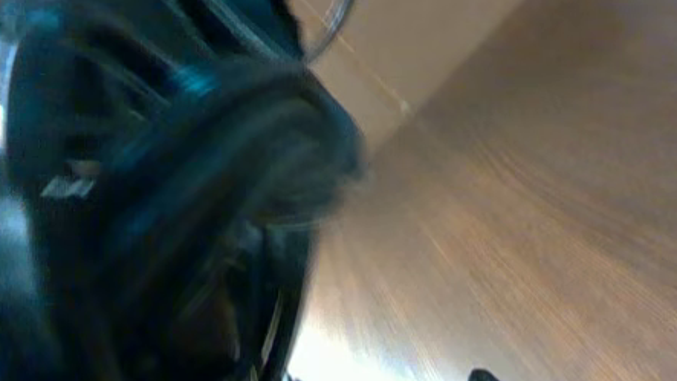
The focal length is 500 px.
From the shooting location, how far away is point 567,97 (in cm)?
53.5

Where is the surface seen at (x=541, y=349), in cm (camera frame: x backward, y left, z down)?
(-34.7, -14.8, 11.6)

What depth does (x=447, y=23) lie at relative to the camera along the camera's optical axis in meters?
0.81

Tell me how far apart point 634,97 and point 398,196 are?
325 mm

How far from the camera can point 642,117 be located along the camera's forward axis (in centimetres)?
42.7

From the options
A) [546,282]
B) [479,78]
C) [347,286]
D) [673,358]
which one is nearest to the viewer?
[673,358]

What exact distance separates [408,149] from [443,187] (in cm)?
17.2

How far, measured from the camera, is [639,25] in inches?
20.55

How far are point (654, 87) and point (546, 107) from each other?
0.13m

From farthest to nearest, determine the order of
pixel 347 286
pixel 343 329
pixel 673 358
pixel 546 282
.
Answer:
pixel 347 286
pixel 343 329
pixel 546 282
pixel 673 358

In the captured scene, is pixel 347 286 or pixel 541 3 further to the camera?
pixel 541 3

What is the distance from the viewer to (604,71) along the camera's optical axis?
515 millimetres

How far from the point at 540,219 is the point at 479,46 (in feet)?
1.57

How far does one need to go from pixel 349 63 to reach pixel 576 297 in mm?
561

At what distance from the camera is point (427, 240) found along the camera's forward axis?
56.0cm

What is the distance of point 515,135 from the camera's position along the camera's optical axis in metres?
0.56

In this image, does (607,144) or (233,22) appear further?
(607,144)

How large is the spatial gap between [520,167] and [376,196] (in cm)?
27.1

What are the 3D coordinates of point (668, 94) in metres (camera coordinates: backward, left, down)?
(-0.421, -0.289, -0.084)

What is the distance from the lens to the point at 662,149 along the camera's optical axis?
0.39m

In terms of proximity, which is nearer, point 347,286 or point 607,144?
point 607,144

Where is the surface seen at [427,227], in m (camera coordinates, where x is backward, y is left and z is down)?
(-0.580, -0.105, 0.044)

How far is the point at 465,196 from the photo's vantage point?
1.843 feet
